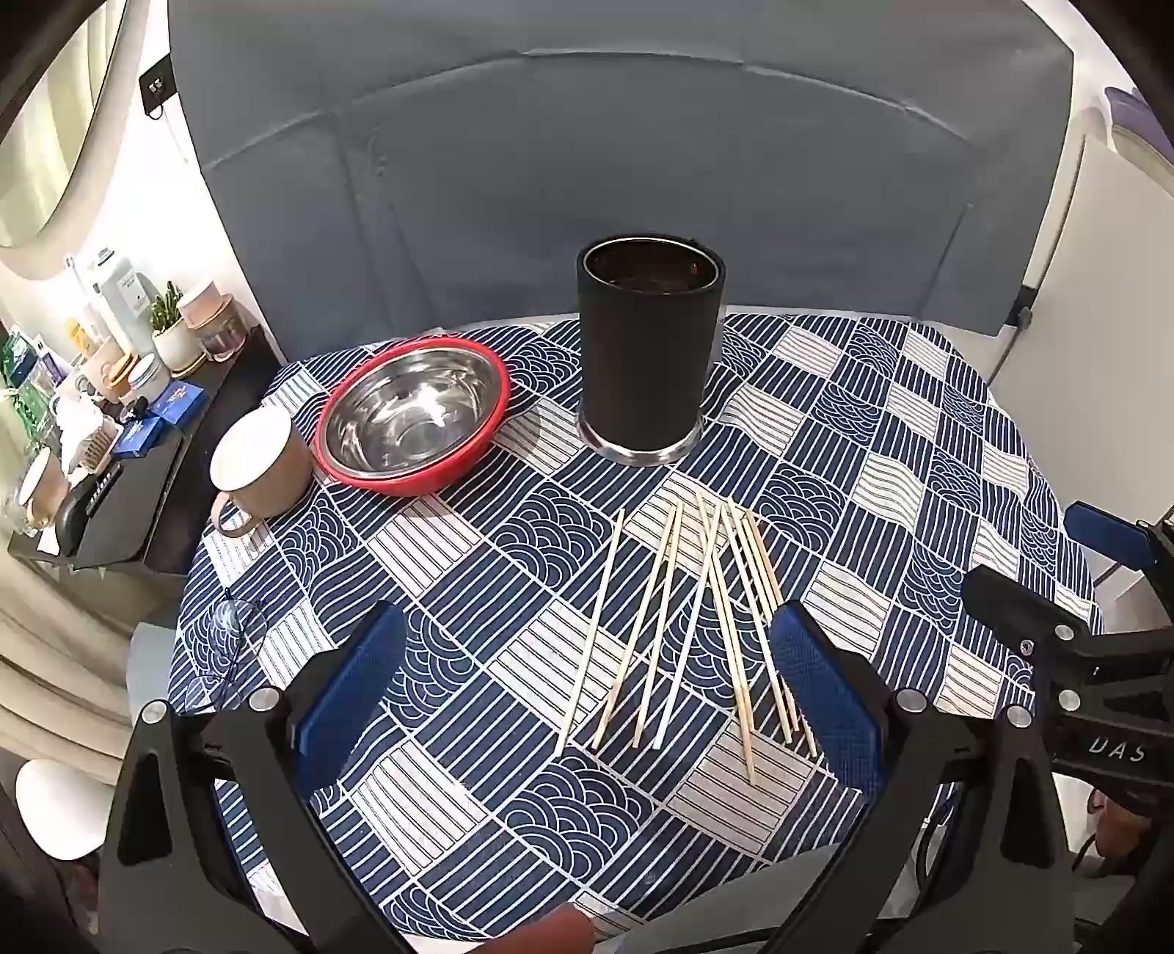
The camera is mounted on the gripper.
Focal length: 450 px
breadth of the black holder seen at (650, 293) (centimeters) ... 9.8
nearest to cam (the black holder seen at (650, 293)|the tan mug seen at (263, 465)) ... black holder
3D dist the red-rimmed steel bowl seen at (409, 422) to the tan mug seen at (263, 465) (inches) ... 5.8
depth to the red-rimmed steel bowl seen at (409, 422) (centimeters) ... 40.8
